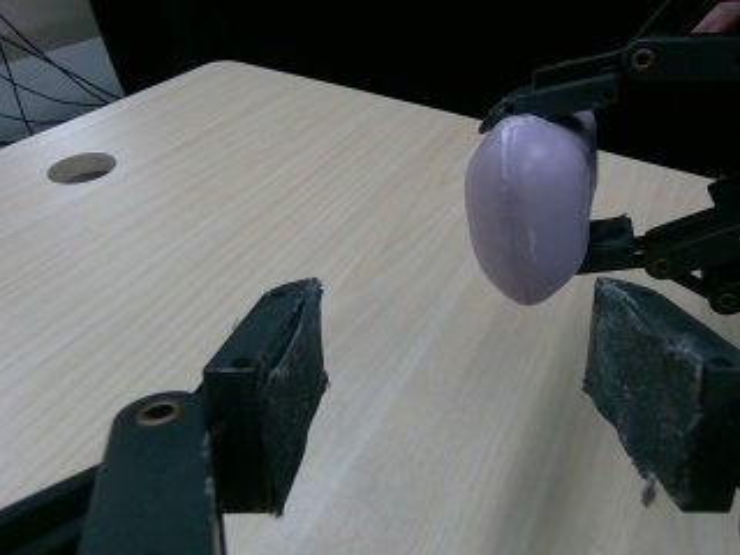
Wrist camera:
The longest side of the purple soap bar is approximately 1.9 inches.
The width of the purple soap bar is 1.3 inches.
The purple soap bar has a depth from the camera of 4.9 inches.
